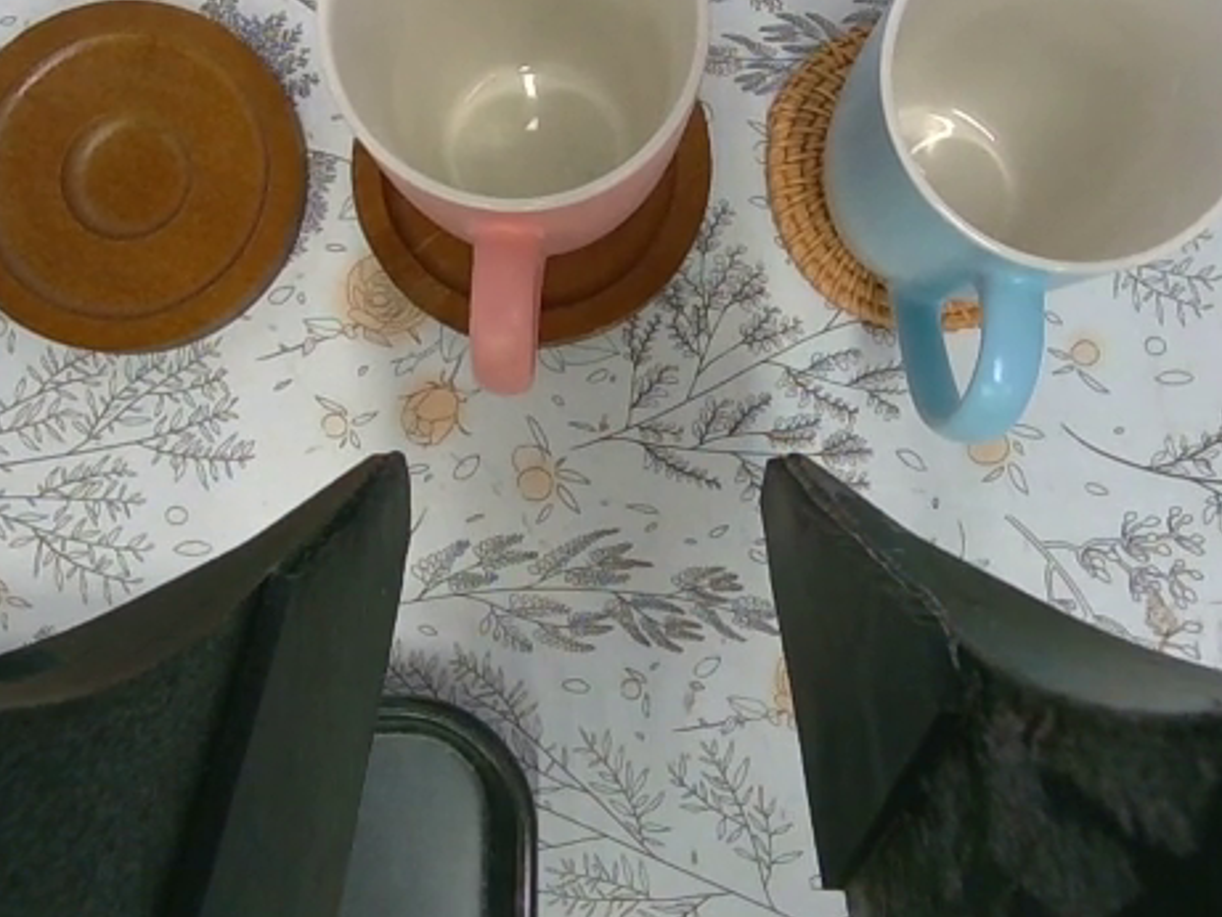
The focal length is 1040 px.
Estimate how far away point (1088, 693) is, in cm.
6.5
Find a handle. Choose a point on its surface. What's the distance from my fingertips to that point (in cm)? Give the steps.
Where the fingertips would meet: at (585, 481), depth ≈ 14.9 cm
Handle: at (507, 284), depth ≈ 22.2 cm
Ahead = object depth - fingertip depth = 22.2 - 14.9 = 7.3 cm
Right of the fingertips ≈ -1.7 cm
Down from the fingertips ≈ -3.3 cm
Straight-line distance = √(ahead² + right² + down²) = √(7.3² + (-1.7)² + (-3.3)²) = 8.2 cm
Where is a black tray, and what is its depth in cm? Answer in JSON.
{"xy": [441, 854], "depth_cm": 30.4}
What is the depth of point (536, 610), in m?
0.312
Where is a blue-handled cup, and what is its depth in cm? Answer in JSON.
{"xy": [1048, 115], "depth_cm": 28.8}
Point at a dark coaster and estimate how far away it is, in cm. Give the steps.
Location: (123, 147)
Edges: (124, 1), (124, 351)
Span in pixels = 351 - 1 = 350 px
Real span ≈ 10.9 cm
Depth = focal length × real span / span in pixels = 1040 × 10.9 / 350 = 32.4 cm
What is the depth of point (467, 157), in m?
0.317
